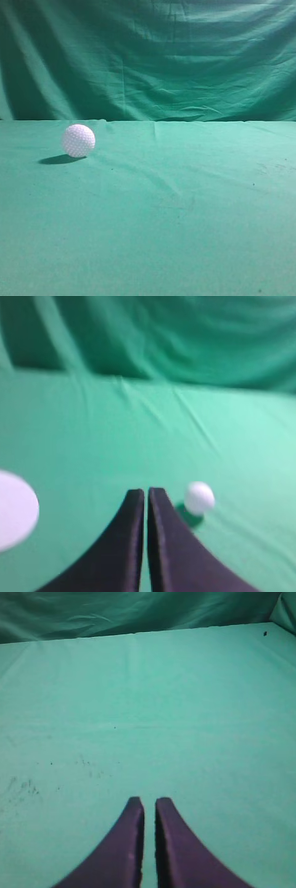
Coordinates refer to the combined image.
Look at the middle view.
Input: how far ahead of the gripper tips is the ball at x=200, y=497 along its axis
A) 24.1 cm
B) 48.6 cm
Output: A
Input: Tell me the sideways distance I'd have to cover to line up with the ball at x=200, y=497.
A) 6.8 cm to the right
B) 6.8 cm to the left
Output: A
